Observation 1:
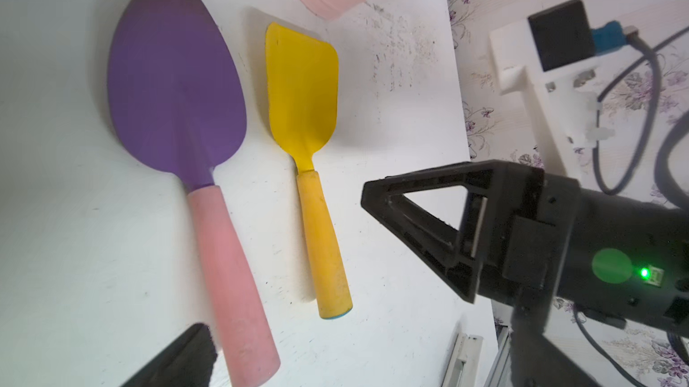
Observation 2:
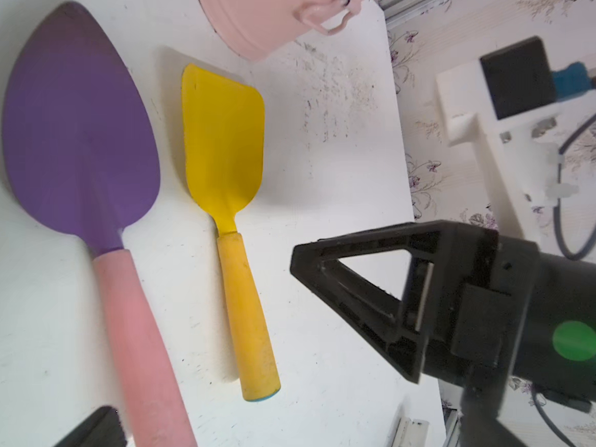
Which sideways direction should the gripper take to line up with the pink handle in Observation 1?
left
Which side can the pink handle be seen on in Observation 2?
left
